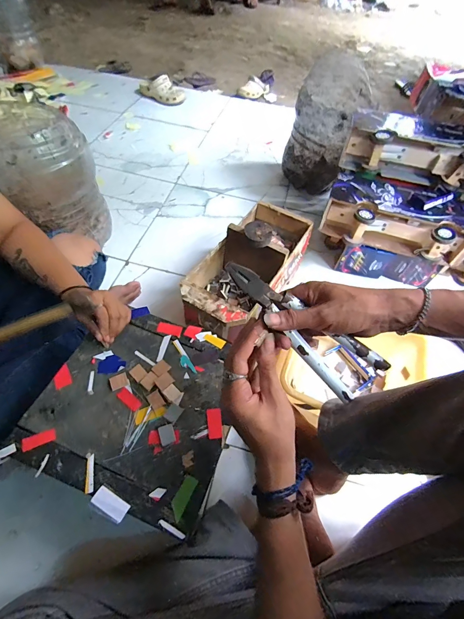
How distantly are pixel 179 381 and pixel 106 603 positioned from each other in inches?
11.19

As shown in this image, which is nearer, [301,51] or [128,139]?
[128,139]

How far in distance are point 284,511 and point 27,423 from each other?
0.357 metres

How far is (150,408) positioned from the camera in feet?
1.453

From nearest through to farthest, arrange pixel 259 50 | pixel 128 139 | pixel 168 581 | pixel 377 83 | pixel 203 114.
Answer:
pixel 168 581
pixel 128 139
pixel 203 114
pixel 377 83
pixel 259 50

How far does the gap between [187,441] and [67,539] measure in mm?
300

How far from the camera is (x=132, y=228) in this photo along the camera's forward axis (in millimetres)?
949

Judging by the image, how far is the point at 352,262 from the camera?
0.864 meters

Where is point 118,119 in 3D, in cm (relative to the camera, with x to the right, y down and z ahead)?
(-46.7, -78.1, 124.2)

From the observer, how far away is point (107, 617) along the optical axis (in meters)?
0.366

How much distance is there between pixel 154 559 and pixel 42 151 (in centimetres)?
74.2

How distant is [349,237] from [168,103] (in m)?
1.112

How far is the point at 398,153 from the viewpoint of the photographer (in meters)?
0.785

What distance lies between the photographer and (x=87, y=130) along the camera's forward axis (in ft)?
3.901

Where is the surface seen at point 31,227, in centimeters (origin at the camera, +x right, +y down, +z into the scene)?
(-37.8, -15.5, 56.8)

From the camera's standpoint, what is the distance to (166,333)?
1.697 ft

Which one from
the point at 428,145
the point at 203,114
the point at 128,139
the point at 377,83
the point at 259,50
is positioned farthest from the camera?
the point at 259,50

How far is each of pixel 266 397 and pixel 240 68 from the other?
2.312 metres

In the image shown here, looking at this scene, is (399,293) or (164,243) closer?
(399,293)

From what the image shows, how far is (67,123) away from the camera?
24.97 inches

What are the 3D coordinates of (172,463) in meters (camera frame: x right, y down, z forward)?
(-0.080, 0.208, 0.409)

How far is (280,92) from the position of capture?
5.826 feet
